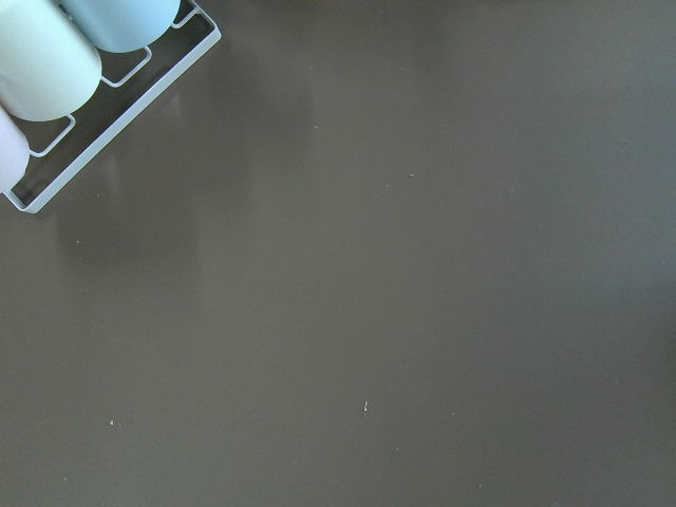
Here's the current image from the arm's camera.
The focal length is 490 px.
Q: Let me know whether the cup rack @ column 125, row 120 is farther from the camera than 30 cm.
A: yep
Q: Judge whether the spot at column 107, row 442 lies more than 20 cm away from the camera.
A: yep
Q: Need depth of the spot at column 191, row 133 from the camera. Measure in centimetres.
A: 42 cm
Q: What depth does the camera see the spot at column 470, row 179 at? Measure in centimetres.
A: 41 cm
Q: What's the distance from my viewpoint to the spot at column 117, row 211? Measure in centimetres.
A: 42 cm
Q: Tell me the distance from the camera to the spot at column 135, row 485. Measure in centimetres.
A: 40 cm
